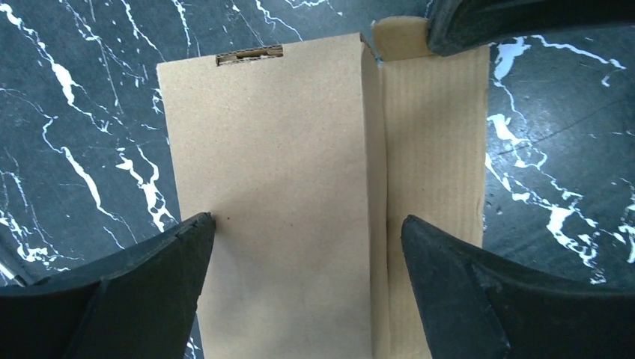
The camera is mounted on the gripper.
How far forward until the jaws are level with the paper box near (x=327, y=141) in mm?
12 mm

Which way, and how far, should the hand shift sideways to be centered on the paper box near (x=327, y=141) in mm?
Right: 9 mm

